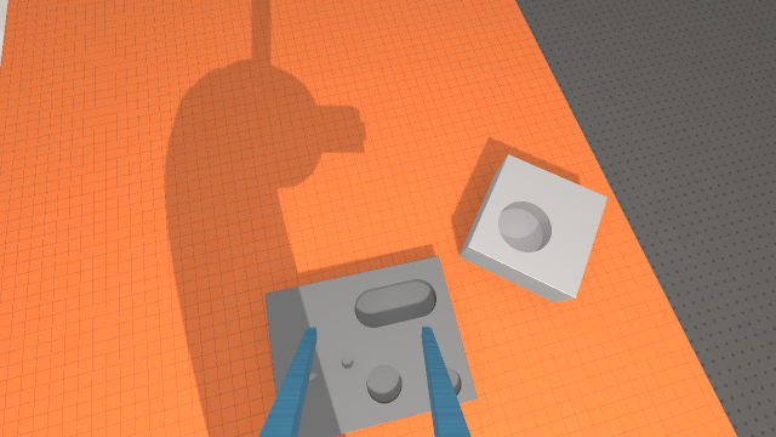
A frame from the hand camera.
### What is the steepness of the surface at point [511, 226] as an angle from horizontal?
0°

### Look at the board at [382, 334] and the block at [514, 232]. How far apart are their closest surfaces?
25 mm

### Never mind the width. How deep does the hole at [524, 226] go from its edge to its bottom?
20 mm

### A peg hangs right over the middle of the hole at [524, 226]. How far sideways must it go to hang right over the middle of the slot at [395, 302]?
148 mm

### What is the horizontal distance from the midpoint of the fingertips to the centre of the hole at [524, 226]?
181 mm

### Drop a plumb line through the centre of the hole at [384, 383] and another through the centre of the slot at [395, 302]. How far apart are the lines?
74 mm

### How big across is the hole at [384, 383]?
33 mm

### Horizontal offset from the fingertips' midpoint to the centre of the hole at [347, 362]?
37 mm

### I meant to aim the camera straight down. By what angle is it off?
19°

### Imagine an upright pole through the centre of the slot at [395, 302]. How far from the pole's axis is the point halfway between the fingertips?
35 mm

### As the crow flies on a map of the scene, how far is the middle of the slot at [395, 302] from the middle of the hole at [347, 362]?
72 mm

